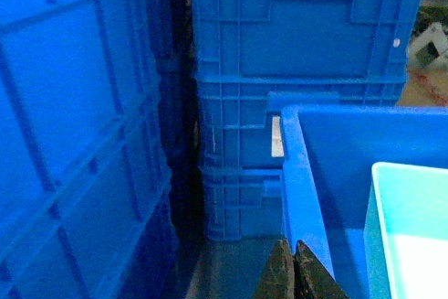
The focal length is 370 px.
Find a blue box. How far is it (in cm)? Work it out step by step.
Position in the image: (294, 13)
Edges: (193, 11), (416, 13)
Apparent span = sqrt((416 - 193)**2 + (13 - 11)**2) = 223 px
True span ~ 29.8 cm
Depth = focal length * true span / apparent span = 370 * 29.8 / 223 = 49.4 cm
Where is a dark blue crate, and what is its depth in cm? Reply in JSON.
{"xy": [239, 110], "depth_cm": 54.3}
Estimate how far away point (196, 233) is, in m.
0.711
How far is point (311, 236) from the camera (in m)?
0.237
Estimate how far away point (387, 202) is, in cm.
44.2
